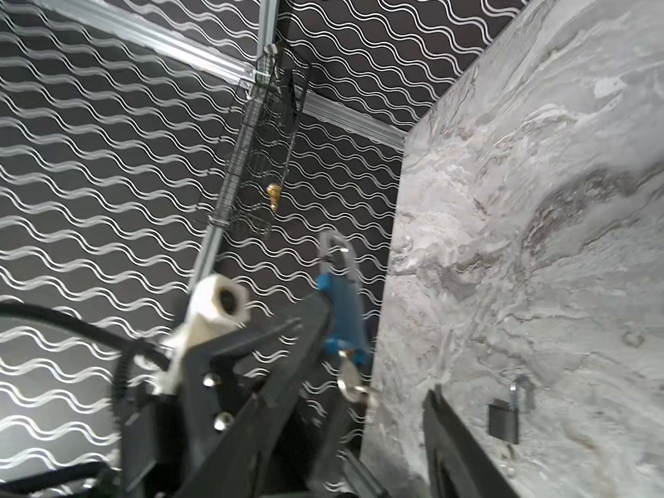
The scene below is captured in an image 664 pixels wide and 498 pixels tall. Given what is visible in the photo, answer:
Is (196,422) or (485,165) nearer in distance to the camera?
(196,422)

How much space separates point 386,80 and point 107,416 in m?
0.831

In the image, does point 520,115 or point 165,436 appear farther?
point 520,115

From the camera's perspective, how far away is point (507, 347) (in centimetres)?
33.9

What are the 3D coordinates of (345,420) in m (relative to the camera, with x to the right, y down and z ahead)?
(0.007, 0.084, 0.164)

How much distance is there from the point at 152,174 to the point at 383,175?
546mm

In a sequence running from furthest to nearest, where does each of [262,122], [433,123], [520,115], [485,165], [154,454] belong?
[262,122]
[433,123]
[485,165]
[520,115]
[154,454]

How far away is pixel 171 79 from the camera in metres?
0.712

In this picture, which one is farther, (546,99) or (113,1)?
(113,1)

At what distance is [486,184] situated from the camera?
0.438 metres

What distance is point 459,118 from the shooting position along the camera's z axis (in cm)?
55.3

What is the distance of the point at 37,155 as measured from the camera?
1.978 ft

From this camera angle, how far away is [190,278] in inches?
25.06

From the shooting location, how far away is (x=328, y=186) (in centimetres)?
77.2

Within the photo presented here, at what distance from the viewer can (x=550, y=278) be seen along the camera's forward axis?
1.007ft

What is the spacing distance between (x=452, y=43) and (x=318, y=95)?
34.1 centimetres

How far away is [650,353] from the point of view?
218 mm

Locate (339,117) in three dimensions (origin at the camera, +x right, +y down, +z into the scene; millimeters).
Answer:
(21, -333, 804)

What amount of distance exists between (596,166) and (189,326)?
0.382 metres

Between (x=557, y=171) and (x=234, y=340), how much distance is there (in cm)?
36.9

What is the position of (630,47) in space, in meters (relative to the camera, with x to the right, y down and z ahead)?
(0.293, -0.185, 0.278)

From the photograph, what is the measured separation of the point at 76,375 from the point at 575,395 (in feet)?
2.360

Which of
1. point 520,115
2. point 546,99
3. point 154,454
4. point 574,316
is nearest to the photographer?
point 154,454
